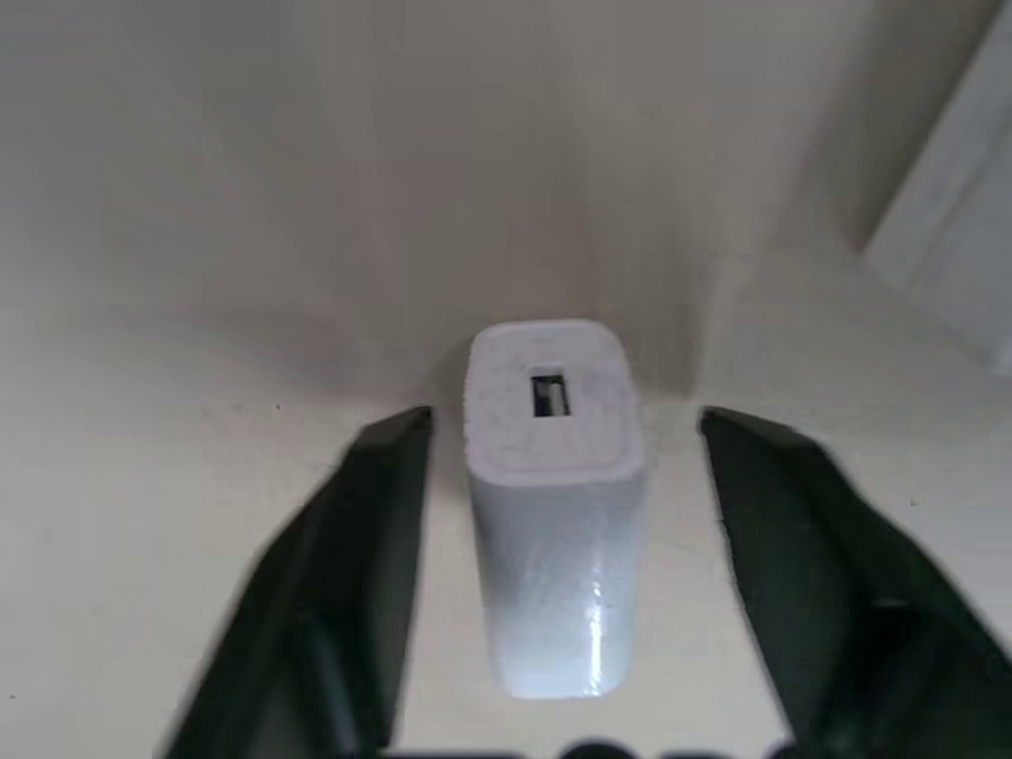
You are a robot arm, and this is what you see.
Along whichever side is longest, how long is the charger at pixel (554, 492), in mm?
Around 63 mm

